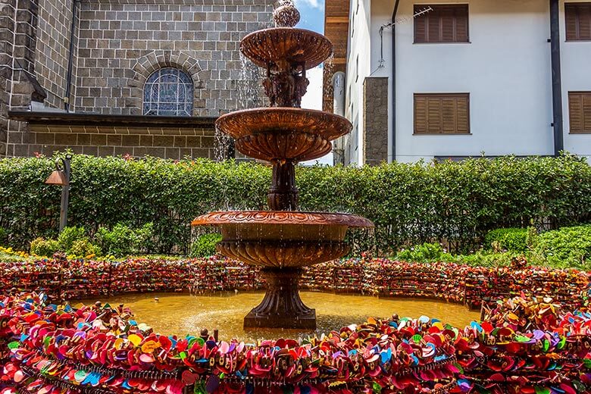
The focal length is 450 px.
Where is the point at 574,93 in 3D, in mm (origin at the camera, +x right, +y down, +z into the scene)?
(9451, -3501, 15180)

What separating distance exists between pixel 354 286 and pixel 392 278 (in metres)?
0.72

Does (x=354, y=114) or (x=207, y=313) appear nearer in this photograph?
(x=207, y=313)

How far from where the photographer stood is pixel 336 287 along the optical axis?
8.12 m

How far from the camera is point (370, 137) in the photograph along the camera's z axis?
1531 centimetres

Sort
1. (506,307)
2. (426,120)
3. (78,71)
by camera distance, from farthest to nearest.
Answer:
(78,71) > (426,120) > (506,307)

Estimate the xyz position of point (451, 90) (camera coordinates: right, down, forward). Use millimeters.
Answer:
(5325, -3640, 15336)

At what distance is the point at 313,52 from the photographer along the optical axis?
582cm

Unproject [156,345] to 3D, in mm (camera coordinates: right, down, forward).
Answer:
(-727, 774, 2344)

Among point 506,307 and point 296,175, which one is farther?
point 296,175

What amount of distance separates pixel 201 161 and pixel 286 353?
404 inches

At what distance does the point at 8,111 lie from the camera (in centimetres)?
1497

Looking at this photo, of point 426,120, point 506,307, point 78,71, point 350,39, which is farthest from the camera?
point 350,39

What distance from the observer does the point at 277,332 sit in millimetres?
4961

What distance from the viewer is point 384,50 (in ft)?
51.1

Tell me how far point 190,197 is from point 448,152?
8.75 metres

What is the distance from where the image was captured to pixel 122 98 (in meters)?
17.8

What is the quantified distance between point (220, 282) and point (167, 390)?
6014 millimetres

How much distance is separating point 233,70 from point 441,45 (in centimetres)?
776

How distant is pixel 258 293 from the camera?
806 centimetres

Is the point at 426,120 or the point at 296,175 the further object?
the point at 426,120

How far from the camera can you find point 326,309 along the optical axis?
6.47 meters

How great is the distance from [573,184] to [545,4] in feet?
26.0
